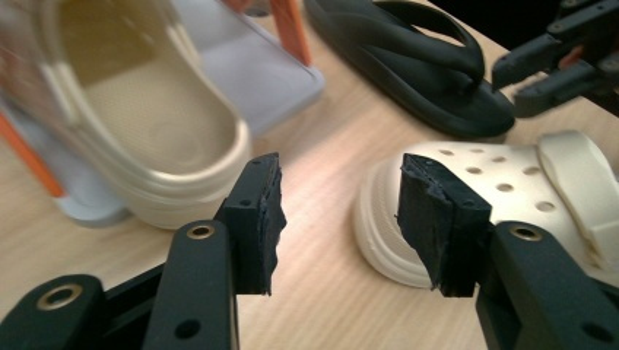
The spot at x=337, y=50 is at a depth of 36.5 cm.
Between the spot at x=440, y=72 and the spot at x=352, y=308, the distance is 25.3 cm.
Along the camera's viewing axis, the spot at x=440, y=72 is 32.9 cm out.
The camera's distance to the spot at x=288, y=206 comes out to 24.2 cm.
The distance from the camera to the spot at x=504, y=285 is 6.8 cm.
